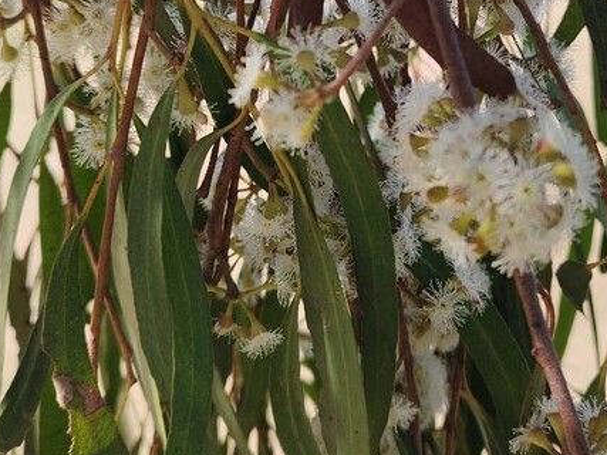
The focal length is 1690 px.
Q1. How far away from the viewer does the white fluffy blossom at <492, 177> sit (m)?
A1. Approx. 0.460 metres

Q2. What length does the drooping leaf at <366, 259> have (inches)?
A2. Approx. 5.0 inches

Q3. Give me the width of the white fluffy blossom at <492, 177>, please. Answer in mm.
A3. Approx. 58 millimetres

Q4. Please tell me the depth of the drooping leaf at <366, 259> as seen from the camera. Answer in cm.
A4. Approx. 61.0 centimetres

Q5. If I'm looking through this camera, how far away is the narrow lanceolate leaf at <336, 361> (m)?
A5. Approx. 0.590 metres

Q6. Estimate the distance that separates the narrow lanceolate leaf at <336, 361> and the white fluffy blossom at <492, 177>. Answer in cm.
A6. Approx. 15.5 centimetres

